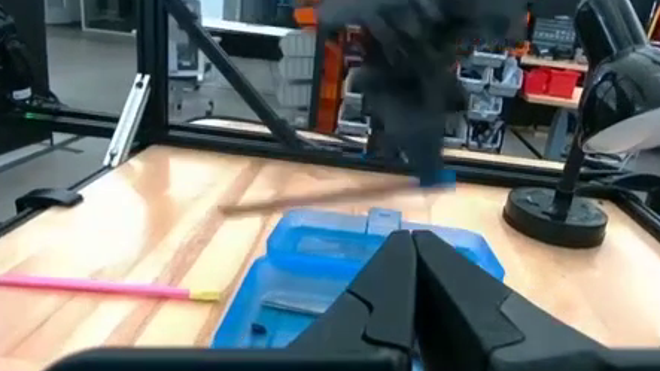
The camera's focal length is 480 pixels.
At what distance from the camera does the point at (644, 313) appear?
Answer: 433 millimeters
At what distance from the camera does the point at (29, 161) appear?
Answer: 2767 millimeters
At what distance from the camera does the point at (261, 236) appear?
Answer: 510 millimeters
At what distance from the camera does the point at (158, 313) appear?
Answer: 380 millimeters
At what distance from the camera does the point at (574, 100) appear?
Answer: 2215 millimeters
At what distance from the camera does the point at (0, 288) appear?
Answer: 393 millimeters
